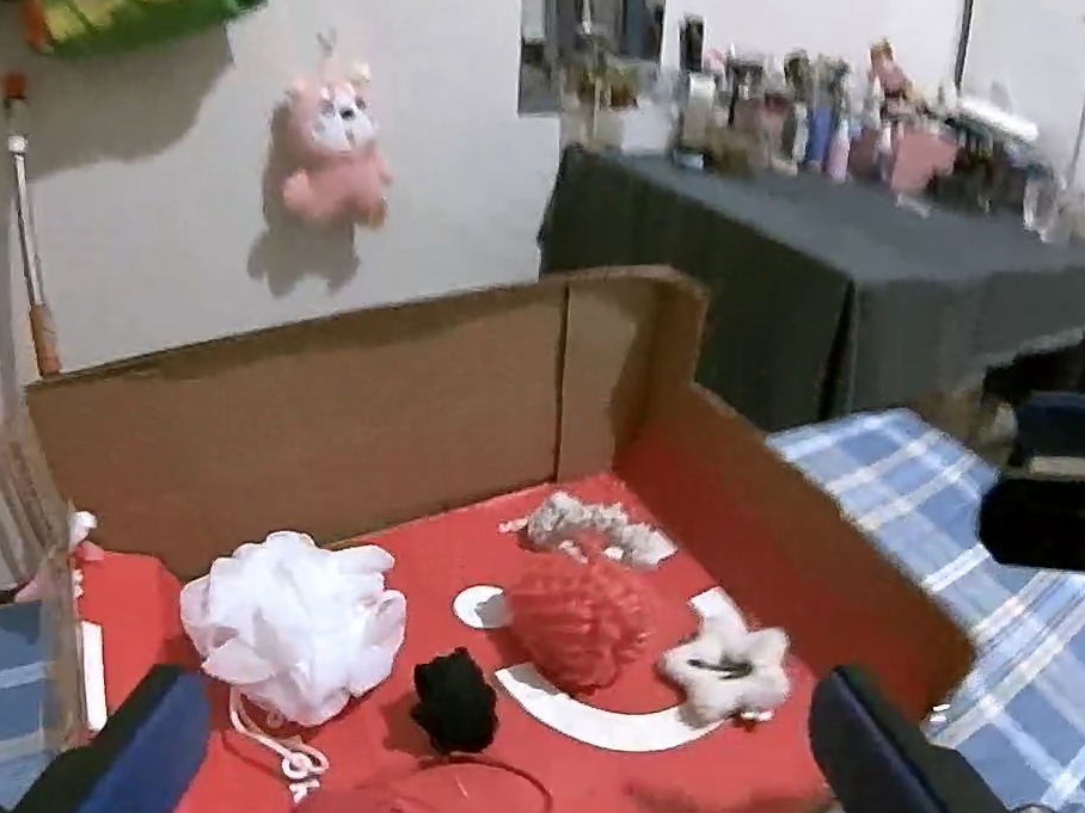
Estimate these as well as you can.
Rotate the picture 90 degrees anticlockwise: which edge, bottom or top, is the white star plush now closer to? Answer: top
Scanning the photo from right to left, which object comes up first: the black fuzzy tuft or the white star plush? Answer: the white star plush
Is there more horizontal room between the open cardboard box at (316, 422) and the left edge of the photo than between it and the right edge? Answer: no
